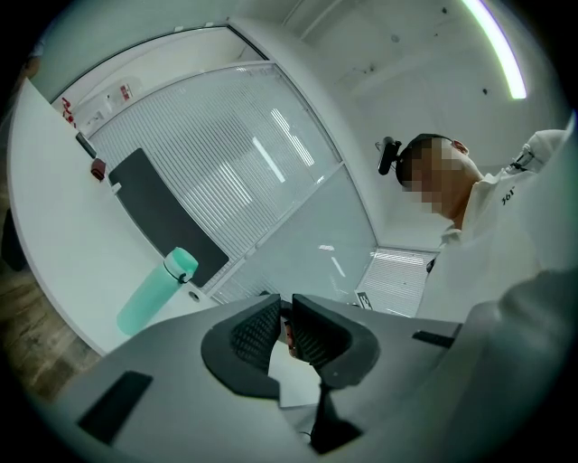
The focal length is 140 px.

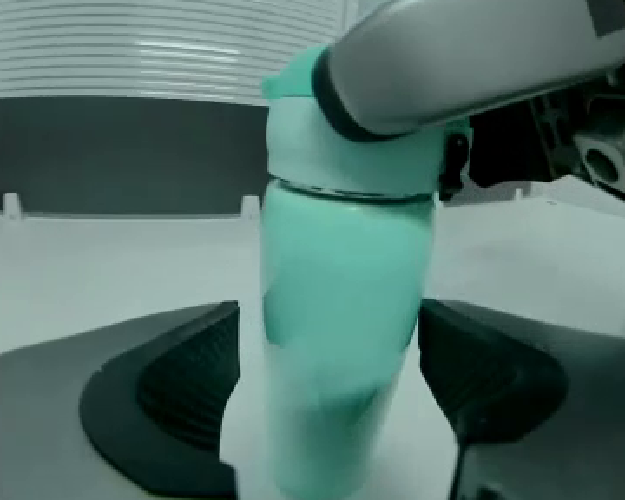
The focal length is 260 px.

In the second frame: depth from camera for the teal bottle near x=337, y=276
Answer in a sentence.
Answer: Its depth is about 3.0 in.
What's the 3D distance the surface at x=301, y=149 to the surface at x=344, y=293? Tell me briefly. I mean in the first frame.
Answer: 59.3 in or so.
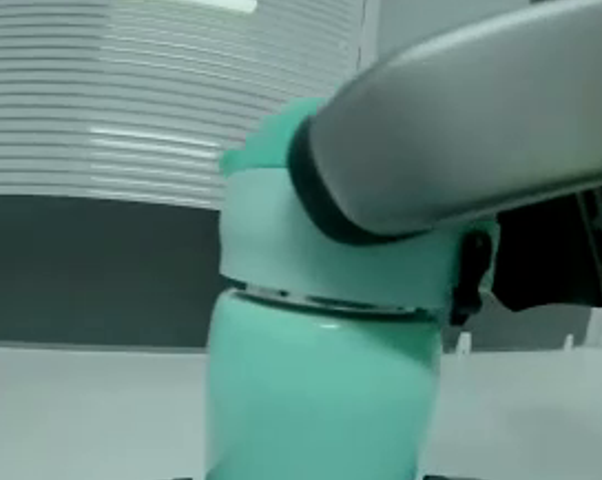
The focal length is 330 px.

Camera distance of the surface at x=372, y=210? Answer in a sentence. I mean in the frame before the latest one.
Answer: It's 2.7 in away.
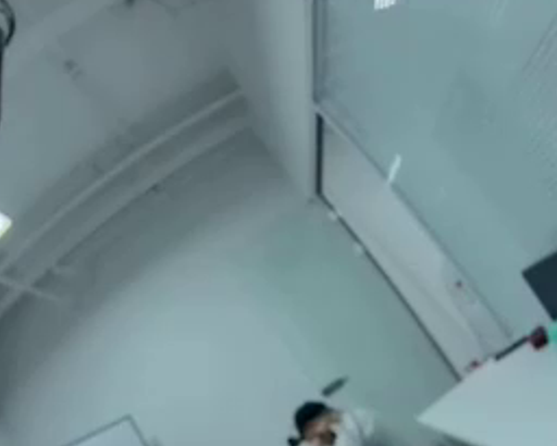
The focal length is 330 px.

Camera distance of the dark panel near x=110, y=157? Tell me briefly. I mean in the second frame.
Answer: Maybe 17.7 in.
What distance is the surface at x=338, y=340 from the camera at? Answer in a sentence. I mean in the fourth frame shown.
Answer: It's 92.8 in away.
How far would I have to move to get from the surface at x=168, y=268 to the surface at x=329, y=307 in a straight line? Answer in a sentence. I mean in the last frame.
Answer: I get 61.0 in.
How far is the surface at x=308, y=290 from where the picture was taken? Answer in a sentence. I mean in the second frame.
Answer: The depth is 3.3 in.
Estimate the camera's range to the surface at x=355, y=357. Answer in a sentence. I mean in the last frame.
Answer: It's roughly 89.6 in from the lens.
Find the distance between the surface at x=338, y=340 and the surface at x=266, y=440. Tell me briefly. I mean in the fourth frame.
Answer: About 40.0 in.
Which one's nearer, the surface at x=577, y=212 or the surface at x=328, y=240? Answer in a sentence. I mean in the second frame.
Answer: The surface at x=328, y=240 is nearer the lens.
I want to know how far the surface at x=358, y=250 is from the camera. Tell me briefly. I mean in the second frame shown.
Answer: Roughly 2.8 in.
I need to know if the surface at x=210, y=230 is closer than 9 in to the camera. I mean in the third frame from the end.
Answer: no
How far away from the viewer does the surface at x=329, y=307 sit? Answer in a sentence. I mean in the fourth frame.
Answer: I'd say 97.5 in.
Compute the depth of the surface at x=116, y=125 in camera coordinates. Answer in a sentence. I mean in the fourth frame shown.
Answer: It's 112.6 in away.
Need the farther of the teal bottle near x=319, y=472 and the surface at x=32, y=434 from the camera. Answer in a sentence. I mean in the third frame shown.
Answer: It would be the surface at x=32, y=434.
